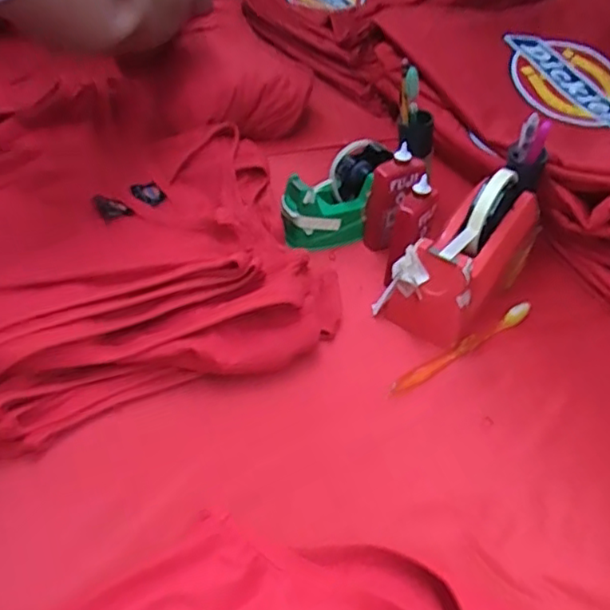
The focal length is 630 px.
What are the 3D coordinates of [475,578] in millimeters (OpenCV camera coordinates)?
(116, 187, 427)

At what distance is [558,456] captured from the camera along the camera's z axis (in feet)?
1.71

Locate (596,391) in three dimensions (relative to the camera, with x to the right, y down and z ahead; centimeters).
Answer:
(26.4, 7.9, 56.8)

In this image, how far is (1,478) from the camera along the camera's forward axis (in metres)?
0.48

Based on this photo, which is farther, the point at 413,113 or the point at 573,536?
the point at 413,113

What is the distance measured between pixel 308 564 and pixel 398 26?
0.80 meters

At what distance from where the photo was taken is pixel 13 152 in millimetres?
758

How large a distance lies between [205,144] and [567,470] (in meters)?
0.53

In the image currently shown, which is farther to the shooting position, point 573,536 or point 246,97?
point 246,97

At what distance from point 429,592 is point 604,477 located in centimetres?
19.5

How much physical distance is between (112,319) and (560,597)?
1.308ft

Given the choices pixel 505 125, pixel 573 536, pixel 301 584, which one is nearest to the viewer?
pixel 301 584

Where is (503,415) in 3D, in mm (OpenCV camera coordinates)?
(173, 96, 546)

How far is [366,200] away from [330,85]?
306mm

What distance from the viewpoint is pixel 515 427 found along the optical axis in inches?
21.20

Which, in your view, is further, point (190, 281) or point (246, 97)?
point (246, 97)

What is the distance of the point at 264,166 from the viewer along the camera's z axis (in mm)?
748

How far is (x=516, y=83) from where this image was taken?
2.675ft

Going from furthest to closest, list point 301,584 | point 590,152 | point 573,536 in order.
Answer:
point 590,152 → point 573,536 → point 301,584

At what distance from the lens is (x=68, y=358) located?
0.51 m

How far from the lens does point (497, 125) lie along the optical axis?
0.77 m

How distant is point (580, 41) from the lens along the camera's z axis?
86.3 cm

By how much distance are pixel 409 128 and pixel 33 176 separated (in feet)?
1.38
